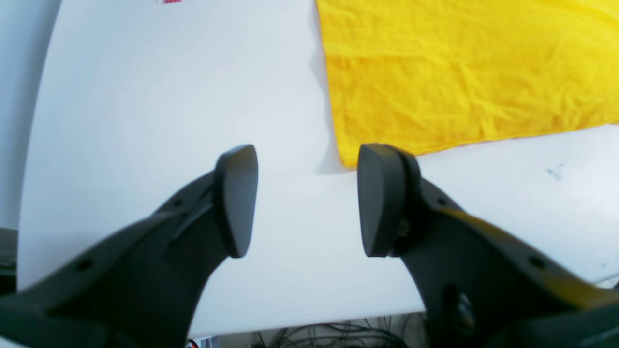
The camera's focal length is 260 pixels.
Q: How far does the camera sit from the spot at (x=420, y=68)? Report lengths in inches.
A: 10.4in
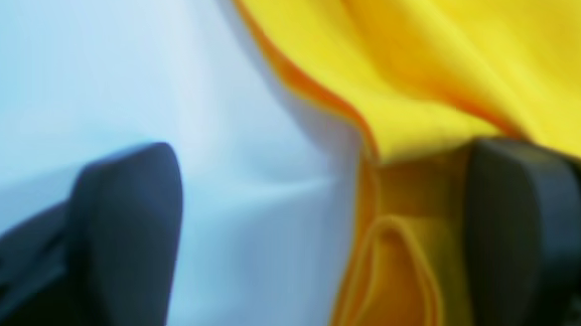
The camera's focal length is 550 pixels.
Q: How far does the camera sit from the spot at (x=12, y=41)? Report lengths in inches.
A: 4.6in
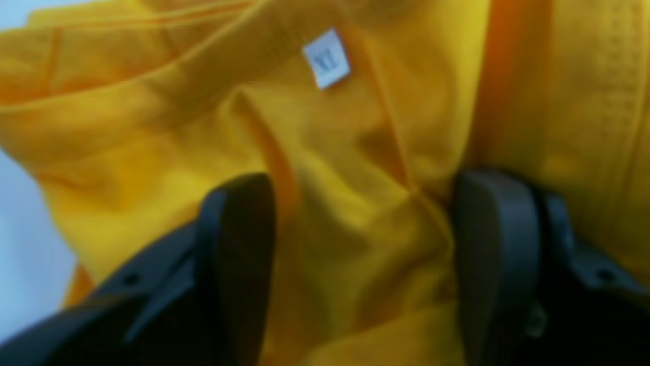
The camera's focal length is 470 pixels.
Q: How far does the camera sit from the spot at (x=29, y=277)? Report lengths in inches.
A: 5.9in
